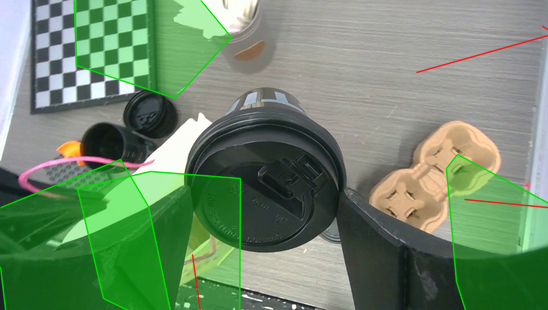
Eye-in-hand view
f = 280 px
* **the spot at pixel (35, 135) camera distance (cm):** 65.7
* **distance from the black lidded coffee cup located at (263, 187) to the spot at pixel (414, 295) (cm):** 8.2
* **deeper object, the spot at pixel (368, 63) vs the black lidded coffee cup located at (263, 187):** spot at pixel (368, 63)
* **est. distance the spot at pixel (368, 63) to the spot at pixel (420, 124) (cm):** 15.3
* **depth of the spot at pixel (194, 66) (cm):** 60.7
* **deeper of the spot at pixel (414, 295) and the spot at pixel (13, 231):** spot at pixel (13, 231)
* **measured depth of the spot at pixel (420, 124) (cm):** 52.1
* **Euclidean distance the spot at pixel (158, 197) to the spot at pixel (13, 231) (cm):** 12.7
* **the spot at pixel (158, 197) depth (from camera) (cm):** 30.6
